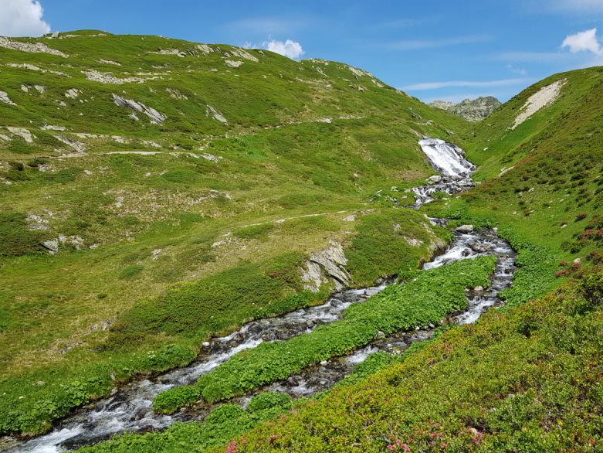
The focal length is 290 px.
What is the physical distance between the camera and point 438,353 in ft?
47.8

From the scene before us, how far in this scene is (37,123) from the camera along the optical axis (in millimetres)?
57770

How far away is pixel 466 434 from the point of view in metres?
8.53

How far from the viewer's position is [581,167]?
140 feet

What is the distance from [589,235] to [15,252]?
59.1m

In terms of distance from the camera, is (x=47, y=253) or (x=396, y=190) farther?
(x=396, y=190)

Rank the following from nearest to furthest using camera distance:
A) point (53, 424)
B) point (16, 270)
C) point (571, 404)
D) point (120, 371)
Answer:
point (571, 404) → point (53, 424) → point (120, 371) → point (16, 270)

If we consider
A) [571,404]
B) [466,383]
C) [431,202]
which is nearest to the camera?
[571,404]

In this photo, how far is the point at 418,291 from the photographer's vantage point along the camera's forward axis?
1075 inches

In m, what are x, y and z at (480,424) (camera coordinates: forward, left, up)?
(9.33, -5.74, -6.33)

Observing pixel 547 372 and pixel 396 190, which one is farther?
pixel 396 190

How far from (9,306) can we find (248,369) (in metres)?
21.1

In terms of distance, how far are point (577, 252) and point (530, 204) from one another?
1908 cm

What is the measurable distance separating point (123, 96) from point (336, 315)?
81.8 m

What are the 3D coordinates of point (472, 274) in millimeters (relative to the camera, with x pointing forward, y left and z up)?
(29250, -17187, -4848)

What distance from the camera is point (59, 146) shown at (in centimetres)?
5391

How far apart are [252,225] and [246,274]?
39.7 ft

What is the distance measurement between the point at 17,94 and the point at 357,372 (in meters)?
87.6

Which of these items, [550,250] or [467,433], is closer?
[467,433]

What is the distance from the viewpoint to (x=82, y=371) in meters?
19.7

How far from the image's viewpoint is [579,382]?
9.05m

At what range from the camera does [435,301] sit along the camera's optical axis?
2486 centimetres

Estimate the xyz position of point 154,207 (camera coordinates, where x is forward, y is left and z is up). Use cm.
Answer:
(4696, 2341, 300)
